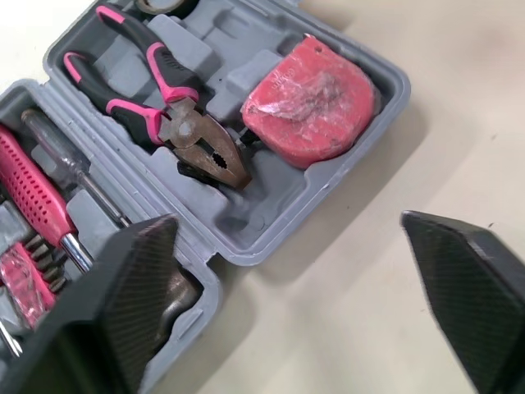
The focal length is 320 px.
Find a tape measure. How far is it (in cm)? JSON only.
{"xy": [309, 106], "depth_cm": 14.6}
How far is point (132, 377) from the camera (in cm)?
6.6
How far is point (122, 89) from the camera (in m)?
0.20
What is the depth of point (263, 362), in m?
0.14
